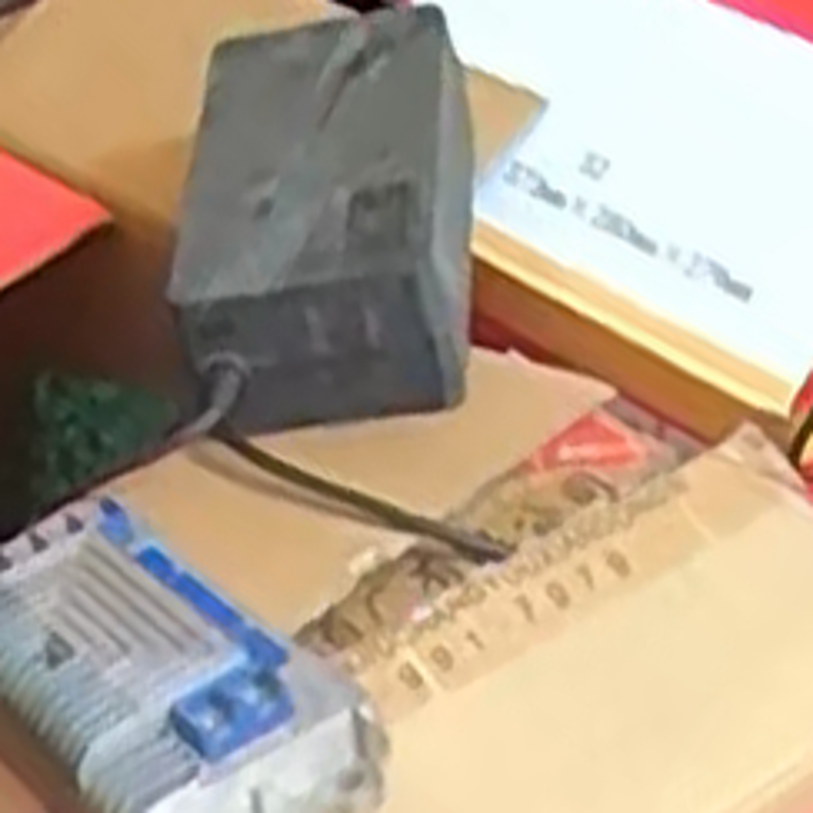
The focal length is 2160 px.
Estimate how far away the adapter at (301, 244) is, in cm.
88.3
